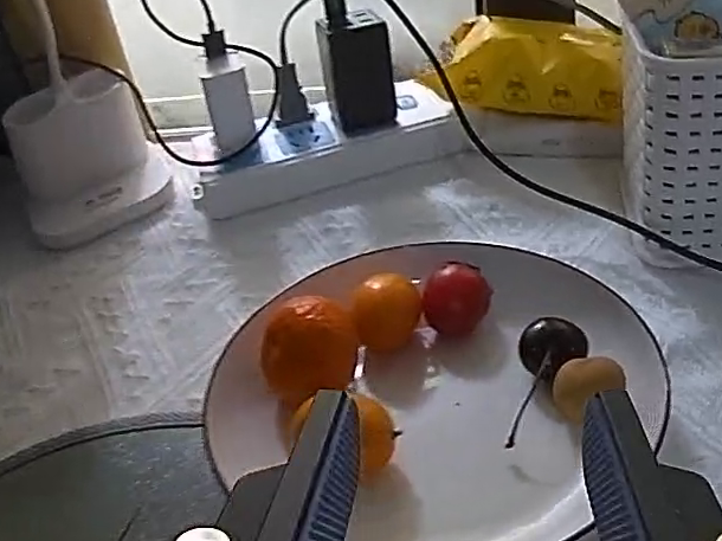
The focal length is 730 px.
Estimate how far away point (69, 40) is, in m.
0.439
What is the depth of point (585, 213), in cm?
40.9
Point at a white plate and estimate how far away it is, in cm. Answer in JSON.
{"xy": [481, 510], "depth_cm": 24.7}
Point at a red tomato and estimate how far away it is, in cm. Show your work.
Position in the image: (457, 300)
Endpoints: (432, 328), (479, 270)
Size in pixels = √((479 - 432)² + (328 - 270)²) = 75 px
Actual size ≈ 3.3 cm
Distance = focal length · actual size / size in pixels = 730 · 3.3 / 75 = 32.1 cm
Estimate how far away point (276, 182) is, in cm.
43.3
